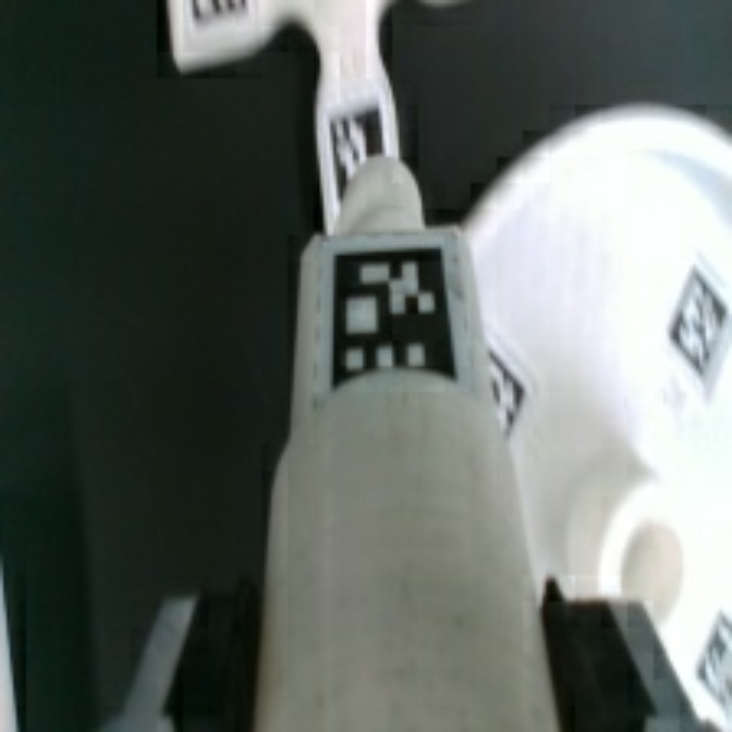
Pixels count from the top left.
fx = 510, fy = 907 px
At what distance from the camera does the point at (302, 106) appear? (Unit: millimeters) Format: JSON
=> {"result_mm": 206}
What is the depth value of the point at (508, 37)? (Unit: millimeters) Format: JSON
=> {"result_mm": 210}
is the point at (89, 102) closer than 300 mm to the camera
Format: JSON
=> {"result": true}
